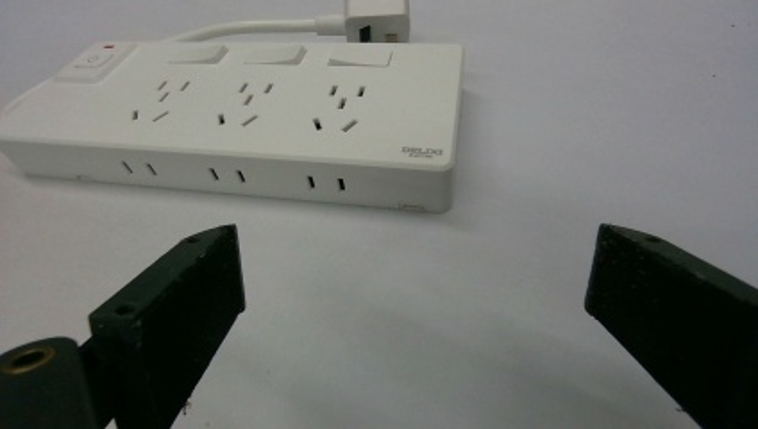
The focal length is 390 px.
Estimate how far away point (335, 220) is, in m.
0.158
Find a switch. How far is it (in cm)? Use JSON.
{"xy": [288, 54], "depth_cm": 19.1}
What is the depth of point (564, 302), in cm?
12.8
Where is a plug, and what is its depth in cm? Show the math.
Pixel: (378, 18)
Edge pixels: (345, 21), (408, 21)
Size in pixels = 408 - 345 = 63 px
True size ~ 3.3 cm
Depth = focal length * true size / size in pixels = 390 * 3.3 / 63 = 20.4 cm
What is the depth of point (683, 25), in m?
0.224
